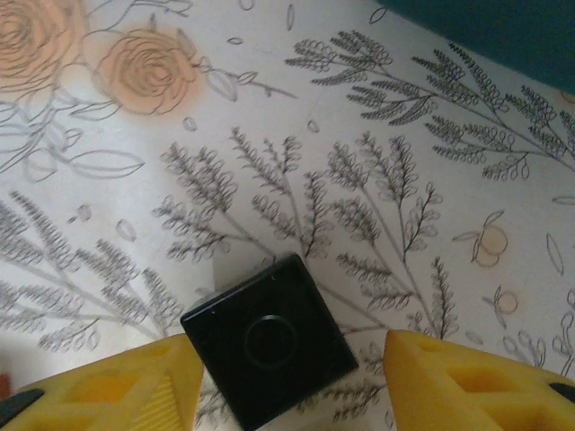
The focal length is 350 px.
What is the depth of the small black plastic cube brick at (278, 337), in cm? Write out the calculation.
Actual span ≈ 3.1 cm
Edges: (212, 376), (327, 309)
Span in pixels = √((327 - 212)² + (376 - 309)²) = 133 px
Distance = focal length · actual span / span in pixels = 350 · 3.1 / 133 = 8.2 cm
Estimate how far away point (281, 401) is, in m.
0.082
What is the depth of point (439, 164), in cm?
11.2
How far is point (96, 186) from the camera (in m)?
0.103
